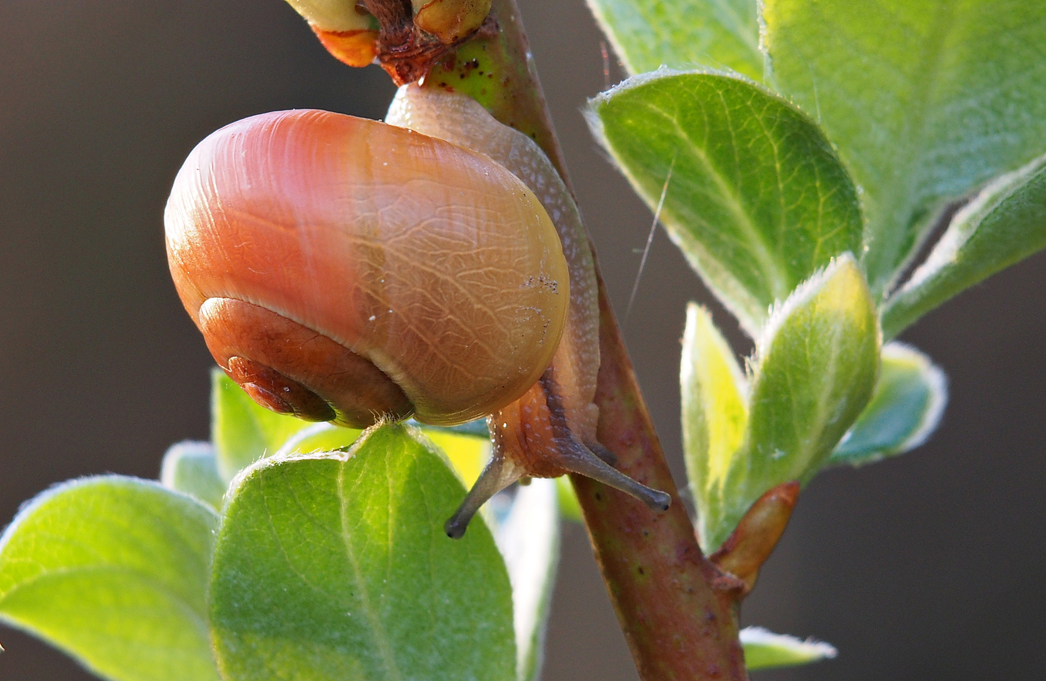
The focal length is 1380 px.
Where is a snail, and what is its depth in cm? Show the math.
Pixel: (394, 282)
Edge pixels: (181, 169), (666, 496)
Span in pixels = √((666 - 181)² + (496 - 169)²) = 585 px
Actual span ≈ 2.9 cm
Depth = focal length × actual span / span in pixels = 1380 × 2.9 / 585 = 6.8 cm
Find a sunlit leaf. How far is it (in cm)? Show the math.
Pixel: (801, 390)
Edge pixels: (709, 549), (860, 273)
Span in pixels = √((860 - 709)² + (549 - 273)²) = 315 px
Actual span ≈ 1.6 cm
Depth = focal length × actual span / span in pixels = 1380 × 1.6 / 315 = 7.0 cm
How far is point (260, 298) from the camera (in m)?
0.068
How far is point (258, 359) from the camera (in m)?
0.070
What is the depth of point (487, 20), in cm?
6.8
